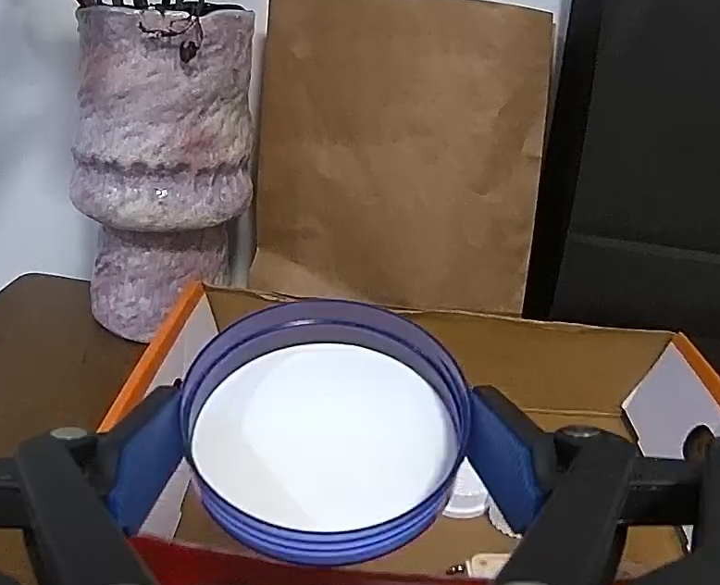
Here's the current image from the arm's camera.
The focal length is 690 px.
Question: How far do you reckon pixel (621, 309) is from pixel (192, 306) in inches? Just the number.
Answer: 11.1

Question: Judge whether pixel (321, 124) lies more than 35 inches away from the camera. (yes/no)
Answer: no

Question: Which object has the greater depth, pixel (192, 306) or pixel (507, 288)?
Answer: pixel (507, 288)

Question: Estimate how far from the lens pixel (54, 354) is. [inches] Just the number.
Answer: 18.2

Question: camera to pixel (594, 528) distance pls
[inches] Just the number.
Answer: 3.1

